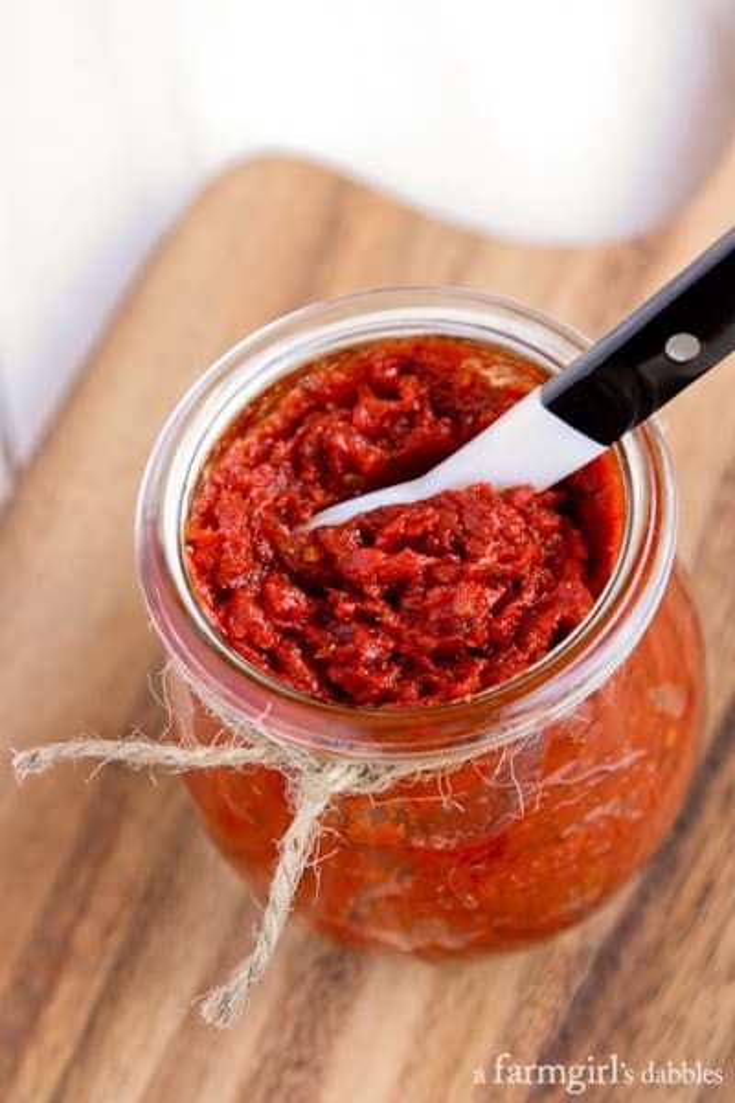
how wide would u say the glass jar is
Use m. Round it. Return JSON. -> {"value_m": 0.07}
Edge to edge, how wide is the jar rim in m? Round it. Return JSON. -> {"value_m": 0.07}
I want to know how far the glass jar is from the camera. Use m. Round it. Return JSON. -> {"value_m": 0.34}
